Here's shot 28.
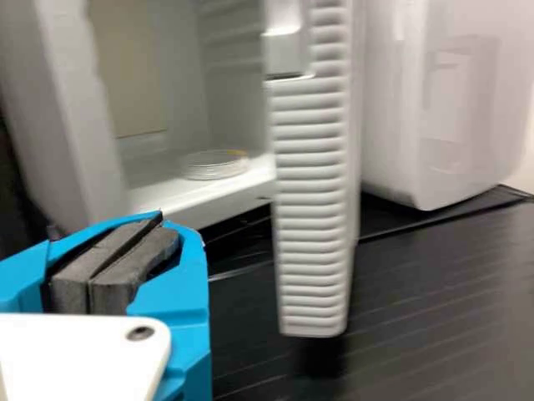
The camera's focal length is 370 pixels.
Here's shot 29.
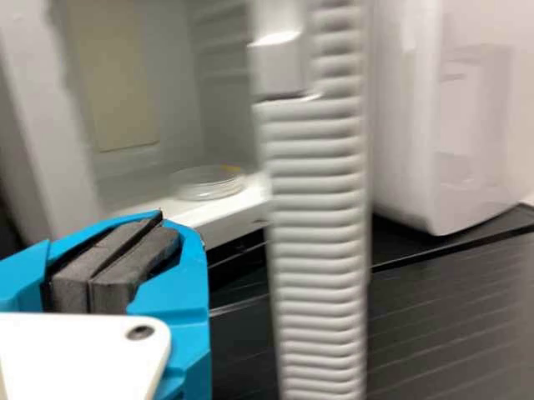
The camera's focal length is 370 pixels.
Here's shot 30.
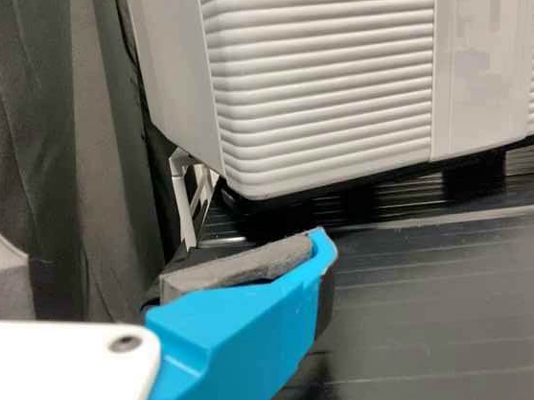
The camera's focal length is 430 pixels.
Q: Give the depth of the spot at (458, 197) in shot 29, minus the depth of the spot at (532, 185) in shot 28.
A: -82 mm
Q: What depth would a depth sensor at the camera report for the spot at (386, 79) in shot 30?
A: 209 mm
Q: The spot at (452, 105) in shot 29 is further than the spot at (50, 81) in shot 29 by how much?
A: 130 mm
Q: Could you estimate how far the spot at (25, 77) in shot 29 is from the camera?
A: 192 mm
